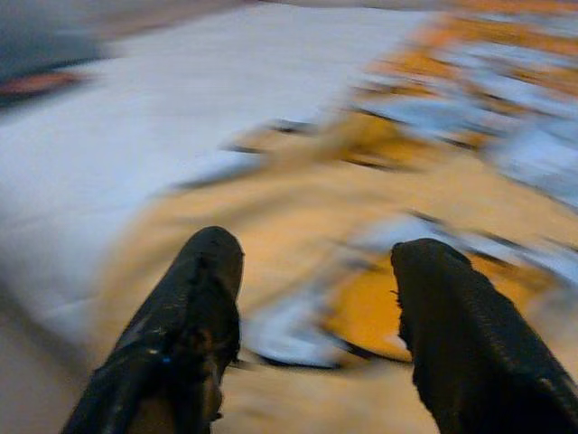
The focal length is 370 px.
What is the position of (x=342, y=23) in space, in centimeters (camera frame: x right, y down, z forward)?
(14.8, -50.4, 98.1)

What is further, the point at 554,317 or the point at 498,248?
the point at 498,248

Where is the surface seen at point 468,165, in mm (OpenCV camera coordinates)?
(186, -47, 376)

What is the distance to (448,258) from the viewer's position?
8.4 cm

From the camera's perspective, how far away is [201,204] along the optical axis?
13.29 inches

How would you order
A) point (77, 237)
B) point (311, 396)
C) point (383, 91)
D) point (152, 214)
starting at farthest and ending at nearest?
point (383, 91) > point (77, 237) > point (152, 214) > point (311, 396)

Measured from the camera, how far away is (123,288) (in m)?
0.336

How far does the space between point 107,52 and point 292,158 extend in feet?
2.439

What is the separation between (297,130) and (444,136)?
17.0 centimetres

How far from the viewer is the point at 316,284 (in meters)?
0.283

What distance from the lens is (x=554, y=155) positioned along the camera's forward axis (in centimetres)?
38.5

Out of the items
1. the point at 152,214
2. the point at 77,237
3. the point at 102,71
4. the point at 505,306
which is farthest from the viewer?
the point at 102,71

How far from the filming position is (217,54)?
84.6cm

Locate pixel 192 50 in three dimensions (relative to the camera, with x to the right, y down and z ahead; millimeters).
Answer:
(-230, -388, 885)

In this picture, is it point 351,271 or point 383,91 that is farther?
point 383,91

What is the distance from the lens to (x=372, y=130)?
0.397 m

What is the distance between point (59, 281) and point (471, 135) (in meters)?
0.514

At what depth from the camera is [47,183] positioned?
501 millimetres

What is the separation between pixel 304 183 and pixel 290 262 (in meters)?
0.088

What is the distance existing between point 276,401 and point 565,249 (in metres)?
0.251

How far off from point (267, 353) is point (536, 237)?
234mm

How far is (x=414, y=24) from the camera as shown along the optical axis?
35.84 inches
